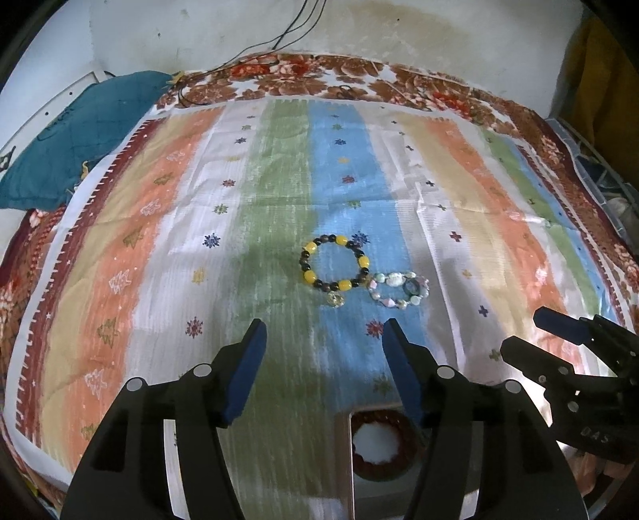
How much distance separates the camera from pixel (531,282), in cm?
28.9 centimeters
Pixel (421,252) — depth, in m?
0.297 meters
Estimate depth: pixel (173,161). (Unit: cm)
37.4 centimeters
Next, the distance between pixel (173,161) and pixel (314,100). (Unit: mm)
385 millimeters
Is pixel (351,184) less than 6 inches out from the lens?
No
